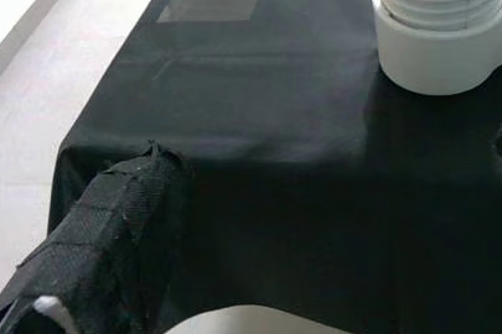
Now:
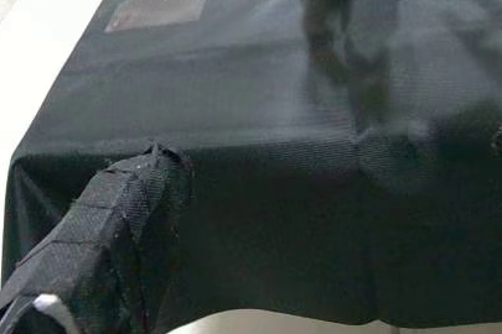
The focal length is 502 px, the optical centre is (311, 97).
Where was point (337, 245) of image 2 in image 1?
[363, 268]
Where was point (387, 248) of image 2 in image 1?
[413, 277]
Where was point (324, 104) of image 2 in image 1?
[364, 126]
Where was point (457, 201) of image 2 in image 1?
[491, 243]
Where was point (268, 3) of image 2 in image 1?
[320, 7]
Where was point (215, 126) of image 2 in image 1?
[252, 136]
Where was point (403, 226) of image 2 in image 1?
[432, 260]
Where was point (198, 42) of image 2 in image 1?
[246, 43]
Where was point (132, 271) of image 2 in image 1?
on the gripper
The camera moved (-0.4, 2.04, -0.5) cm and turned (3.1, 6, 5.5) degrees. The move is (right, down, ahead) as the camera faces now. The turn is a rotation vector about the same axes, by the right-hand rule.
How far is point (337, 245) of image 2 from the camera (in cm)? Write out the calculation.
Same point in image 1: (363, 268)
Lens distortion: small
Without the rotation = (363, 268) rotated by (-3.1, -6, -5.5) degrees = (328, 294)
Shift in y = 294 − 245 = 49 px
Pixels from centre = 294 − 97 = 197 px
Depth = (focal length × move down − pixels from centre × move ahead) ÷ shift = (502 × 2.04 − 197 × (-0.5)) ÷ 49 = (1024.08 − (-98.5)) ÷ 49 = 1122.58 ÷ 49 = 22.9 cm
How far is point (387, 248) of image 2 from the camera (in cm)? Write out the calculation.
Same point in image 1: (413, 277)
Lens distortion: small
Without the rotation = (413, 277) rotated by (-3.1, -6, -5.5) degrees = (379, 297)
Shift in y = 297 − 248 = 49 px
Pixels from centre = 297 − 97 = 200 px
Depth = (focal length × move down − pixels from centre × move ahead) ÷ shift = (502 × 2.04 − 200 × (-0.5)) ÷ 49 = (1024.08 − (-100)) ÷ 49 = 1124.08 ÷ 49 = 22.9 cm
